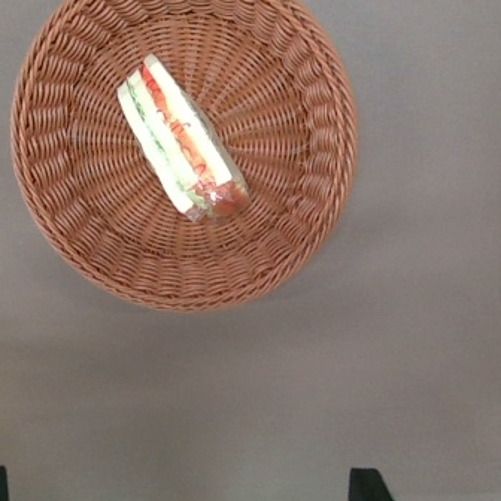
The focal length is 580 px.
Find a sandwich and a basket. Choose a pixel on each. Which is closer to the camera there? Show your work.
Sandwich: pixel (179, 137), depth ≈ 44.4 cm
Basket: pixel (64, 216), depth ≈ 52.7 cm
Compare the depths: 44.4 < 52.7
Closer to the camera: sandwich
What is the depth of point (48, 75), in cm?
48.3
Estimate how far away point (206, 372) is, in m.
0.616
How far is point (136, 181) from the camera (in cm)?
54.0
